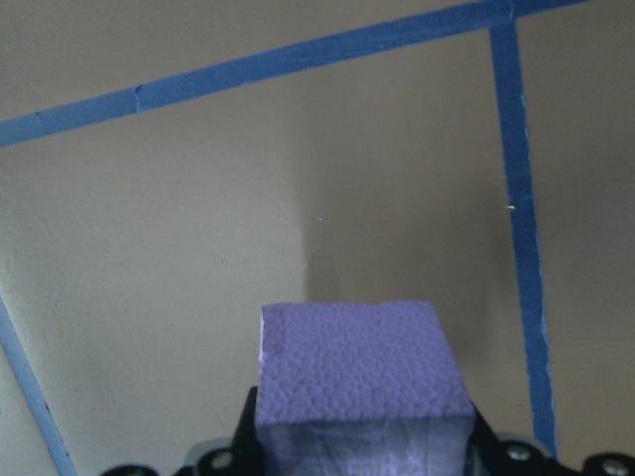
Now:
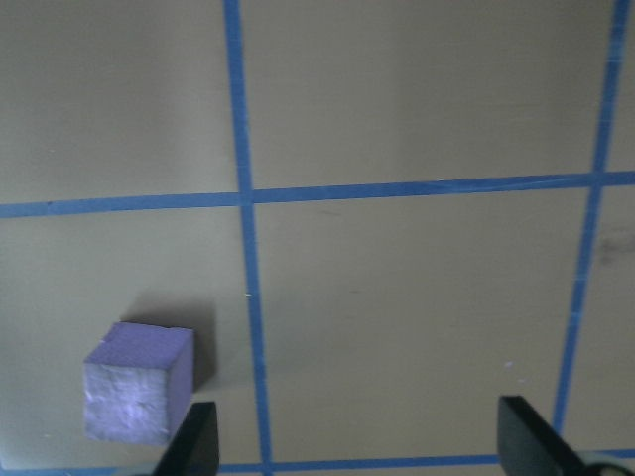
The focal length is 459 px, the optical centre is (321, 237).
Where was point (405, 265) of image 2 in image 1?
out of view
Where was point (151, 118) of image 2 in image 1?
out of view
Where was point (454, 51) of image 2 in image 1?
out of view
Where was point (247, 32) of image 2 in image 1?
out of view
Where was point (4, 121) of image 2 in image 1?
out of view
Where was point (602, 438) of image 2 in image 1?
out of view
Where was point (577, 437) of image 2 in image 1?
out of view
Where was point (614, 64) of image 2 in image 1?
out of view
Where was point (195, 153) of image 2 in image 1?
out of view
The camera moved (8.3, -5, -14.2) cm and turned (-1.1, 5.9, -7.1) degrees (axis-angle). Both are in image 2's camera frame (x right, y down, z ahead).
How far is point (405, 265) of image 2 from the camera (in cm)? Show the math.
In image 1: out of view, so can't triangulate
Estimated depth ≈ 32.5 cm
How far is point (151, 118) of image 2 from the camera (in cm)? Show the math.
In image 1: out of view, so can't triangulate
Estimated depth ≈ 29.6 cm
